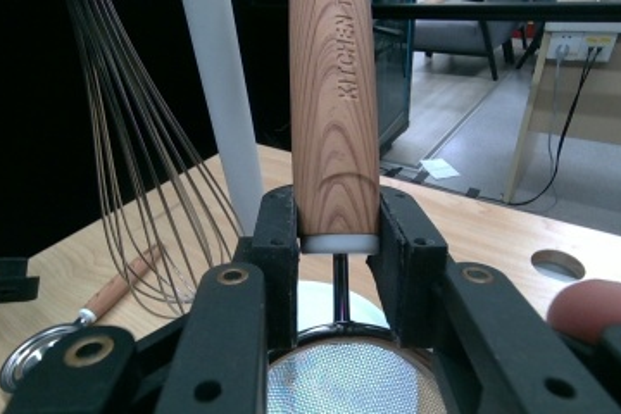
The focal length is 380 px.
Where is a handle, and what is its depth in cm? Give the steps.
Location: (330, 23)
Opposite edges: (291, 127), (376, 125)
Span in the image = √((376 − 291)² + (127 − 125)²) = 85 px
True span ≈ 2.2 cm
Distance from the camera = focal length × true span ÷ span in the image = 380 × 2.2 ÷ 85 = 9.8 cm
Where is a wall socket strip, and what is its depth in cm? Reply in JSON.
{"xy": [577, 40], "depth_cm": 115.0}
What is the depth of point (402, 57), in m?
1.859
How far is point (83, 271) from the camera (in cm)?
44.8
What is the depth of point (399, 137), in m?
2.180
